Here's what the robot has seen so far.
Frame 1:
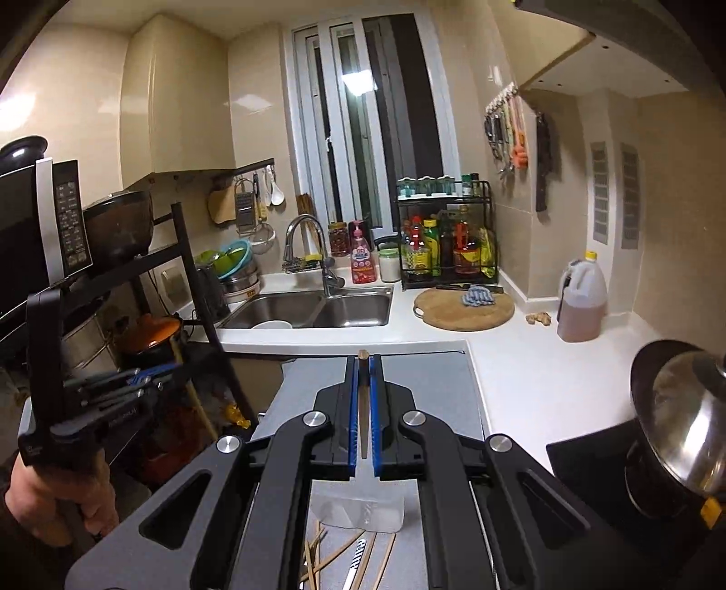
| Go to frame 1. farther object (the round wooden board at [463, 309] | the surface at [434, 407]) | The round wooden board at [463, 309]. |
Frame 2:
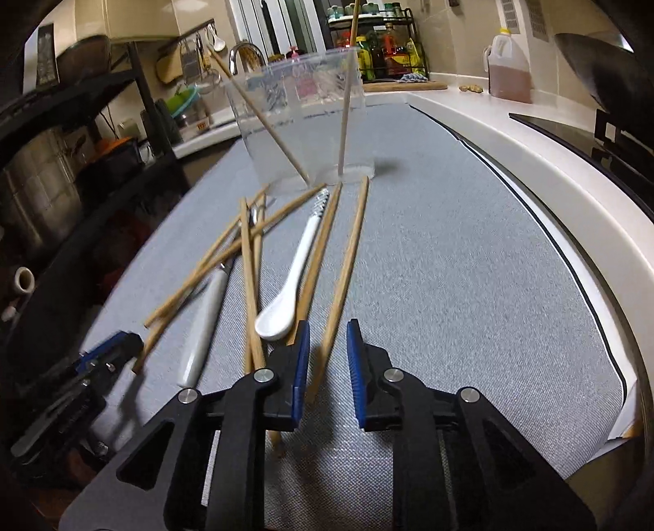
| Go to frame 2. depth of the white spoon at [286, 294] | 6.4 inches. |
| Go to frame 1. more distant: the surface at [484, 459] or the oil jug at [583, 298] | The oil jug at [583, 298]. |
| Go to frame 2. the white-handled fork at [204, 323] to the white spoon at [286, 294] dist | 2.4 inches. |
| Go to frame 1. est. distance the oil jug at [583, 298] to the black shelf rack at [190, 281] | 45.3 inches. |
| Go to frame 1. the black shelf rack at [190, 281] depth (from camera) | 30.2 inches. |
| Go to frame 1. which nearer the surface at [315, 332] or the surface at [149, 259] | The surface at [149, 259]. |
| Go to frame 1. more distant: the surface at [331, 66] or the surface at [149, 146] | The surface at [331, 66]. |
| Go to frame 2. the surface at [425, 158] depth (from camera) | 11.5 inches. |
